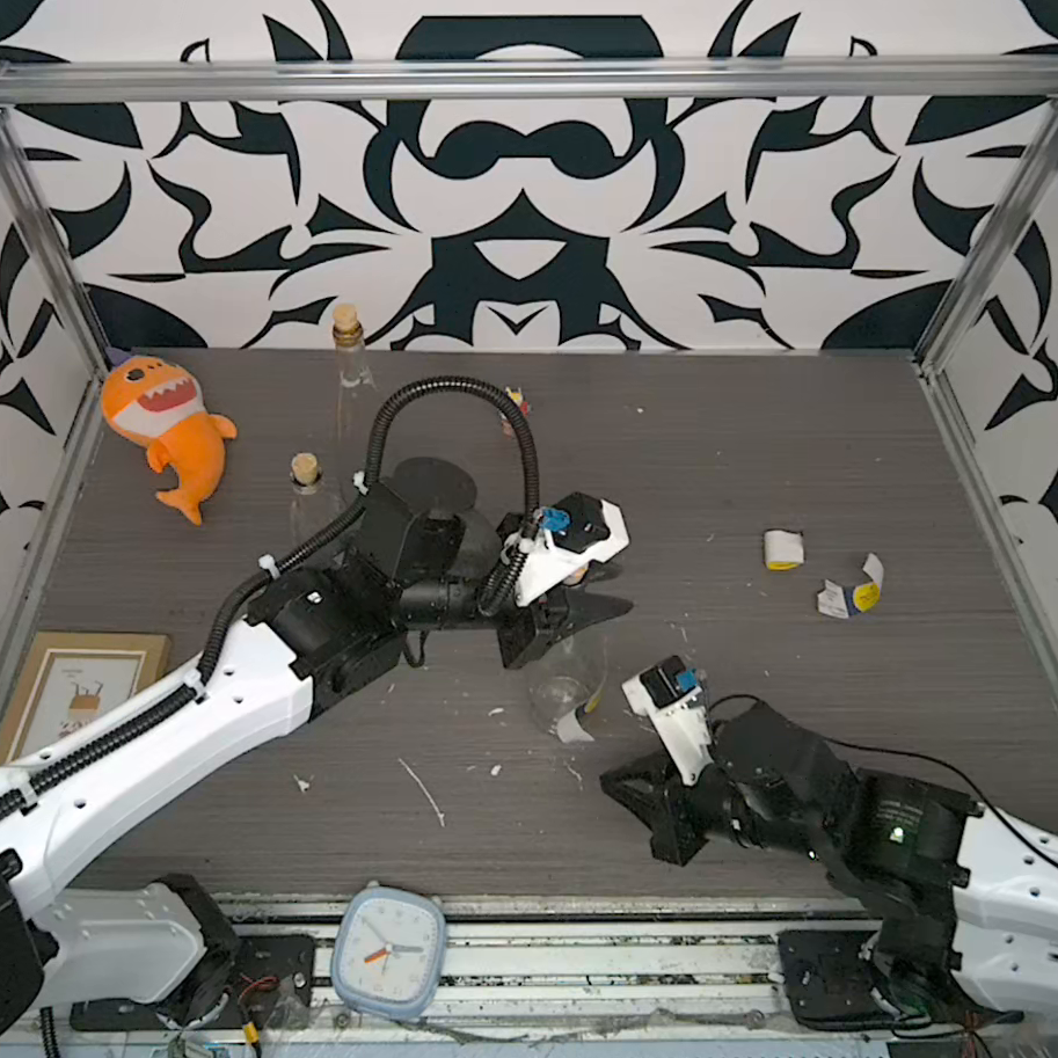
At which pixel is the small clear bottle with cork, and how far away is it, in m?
(306, 468), 0.765 m
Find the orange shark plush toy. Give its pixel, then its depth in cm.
(179, 436), 106.1 cm
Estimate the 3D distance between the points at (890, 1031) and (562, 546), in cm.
48.2
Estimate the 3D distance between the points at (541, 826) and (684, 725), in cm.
22.2
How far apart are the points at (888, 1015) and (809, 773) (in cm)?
32.9
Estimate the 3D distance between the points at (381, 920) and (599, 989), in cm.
19.7
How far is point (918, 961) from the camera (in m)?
0.645
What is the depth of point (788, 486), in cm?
109.3
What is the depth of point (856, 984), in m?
0.750
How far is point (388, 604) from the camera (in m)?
0.563
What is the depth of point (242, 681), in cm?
50.2
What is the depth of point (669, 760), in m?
0.690
